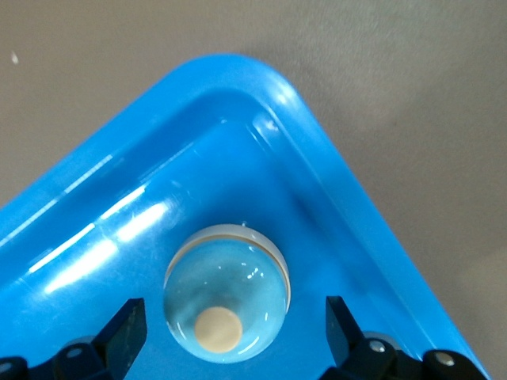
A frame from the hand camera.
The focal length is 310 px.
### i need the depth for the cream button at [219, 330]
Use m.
Somewhere near 0.125m.

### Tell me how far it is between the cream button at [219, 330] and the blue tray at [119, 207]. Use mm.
Around 82mm.

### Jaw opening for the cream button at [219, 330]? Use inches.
My estimate is 0.8in.

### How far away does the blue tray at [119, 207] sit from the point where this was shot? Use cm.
The blue tray at [119, 207] sits about 16.0cm away.

